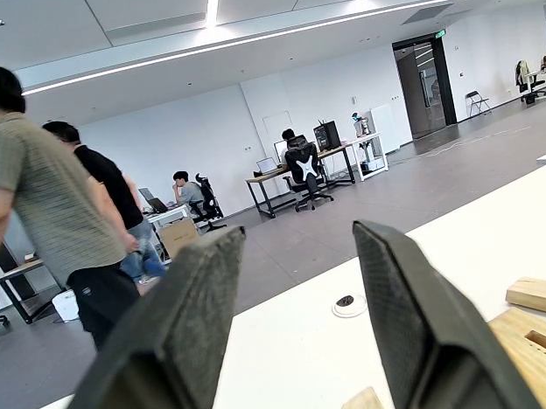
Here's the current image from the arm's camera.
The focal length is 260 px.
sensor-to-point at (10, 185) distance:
0.86 metres
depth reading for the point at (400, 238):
0.07 metres
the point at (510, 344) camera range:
0.22 metres
